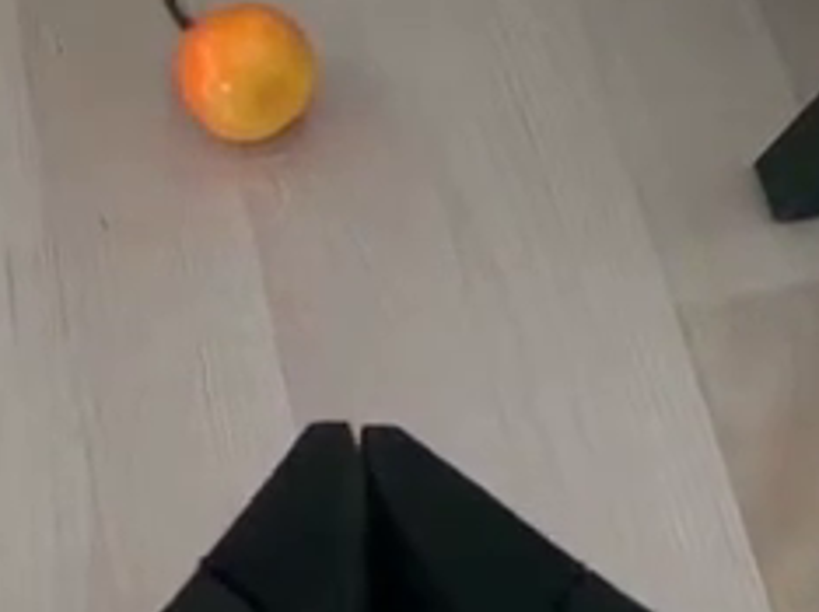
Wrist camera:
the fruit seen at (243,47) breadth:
3 cm
